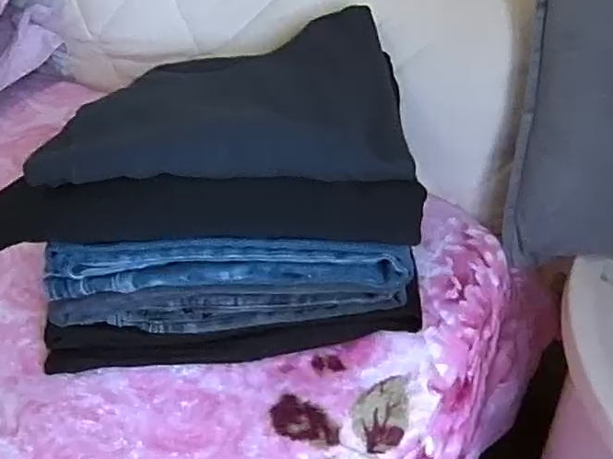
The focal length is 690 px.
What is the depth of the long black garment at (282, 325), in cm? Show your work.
Physical span ~ 35.2 cm
Edges: (47, 356), (421, 308)
Apparent span = sqrt((421 - 47)**2 + (356 - 308)**2) = 377 px
Depth = focal length * physical span / apparent span = 690 * 35.2 / 377 = 64.4 cm
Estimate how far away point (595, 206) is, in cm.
62.2
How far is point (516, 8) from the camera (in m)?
0.63
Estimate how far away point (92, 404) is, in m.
0.60
